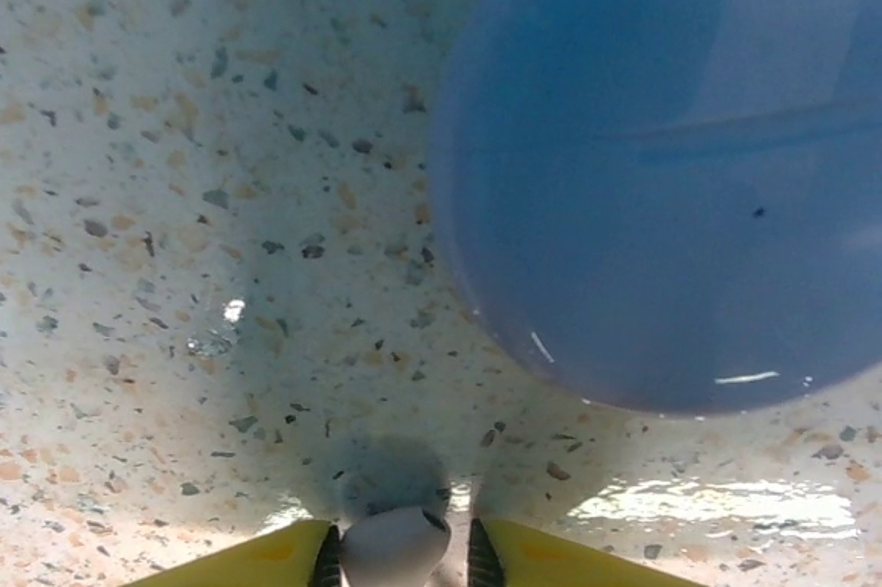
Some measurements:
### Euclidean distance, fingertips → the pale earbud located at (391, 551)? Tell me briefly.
The separation between the fingertips and the pale earbud located at (391, 551) measures 1 centimetre.

